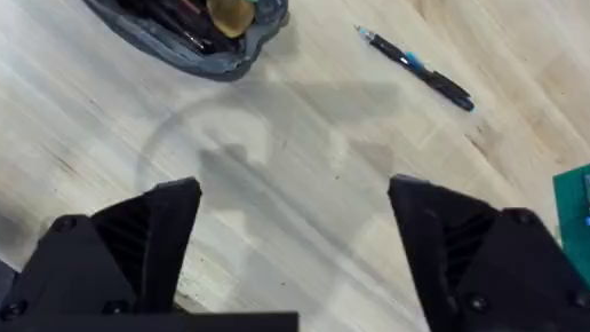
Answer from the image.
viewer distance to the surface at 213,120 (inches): 15.7
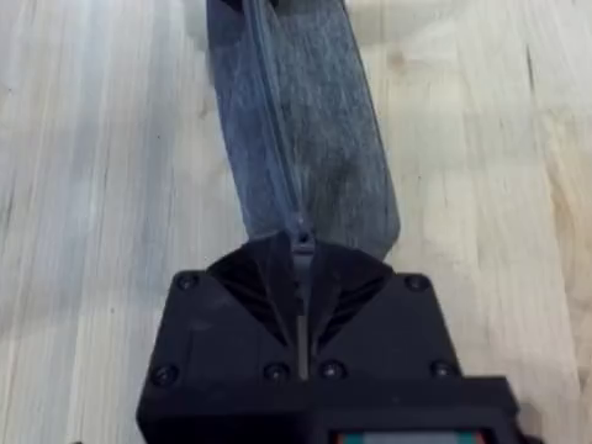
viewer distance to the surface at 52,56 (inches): 12.4
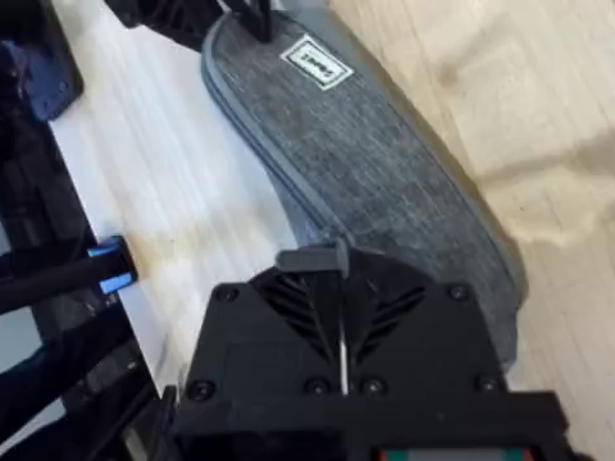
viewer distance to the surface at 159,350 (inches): 17.6
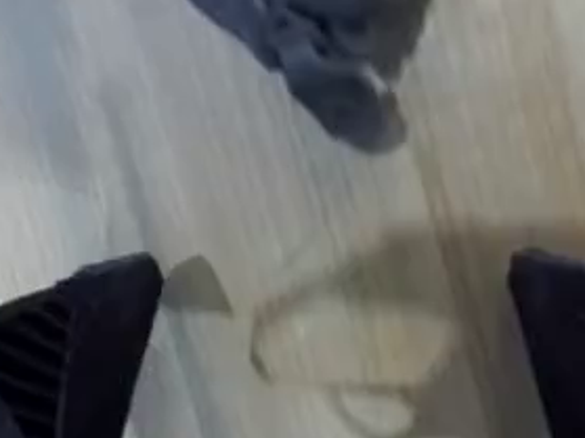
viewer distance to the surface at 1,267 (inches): 10.1
